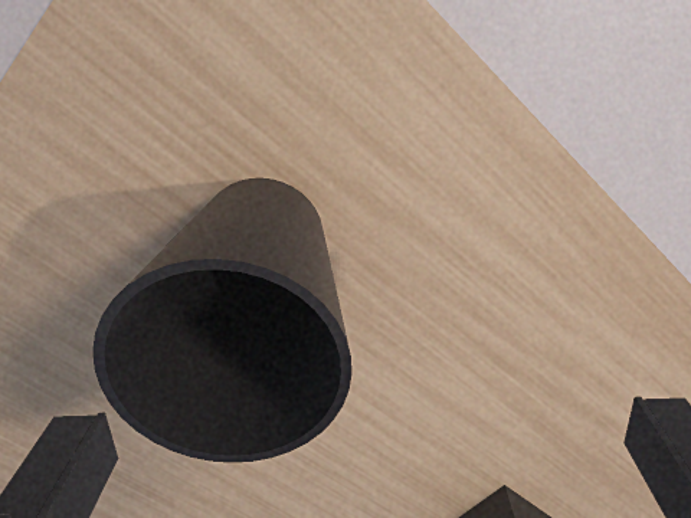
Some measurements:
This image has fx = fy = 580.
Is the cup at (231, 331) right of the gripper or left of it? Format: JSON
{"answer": "left"}

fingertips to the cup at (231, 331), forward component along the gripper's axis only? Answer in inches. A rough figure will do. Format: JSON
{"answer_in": 4}

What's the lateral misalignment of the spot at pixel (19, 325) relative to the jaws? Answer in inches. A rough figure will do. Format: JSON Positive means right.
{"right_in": -6}

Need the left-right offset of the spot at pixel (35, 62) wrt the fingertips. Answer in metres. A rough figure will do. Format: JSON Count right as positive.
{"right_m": -0.11}

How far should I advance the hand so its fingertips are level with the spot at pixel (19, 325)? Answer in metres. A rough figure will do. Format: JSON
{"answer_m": 0.12}

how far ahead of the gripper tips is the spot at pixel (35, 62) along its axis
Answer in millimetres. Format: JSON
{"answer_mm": 120}

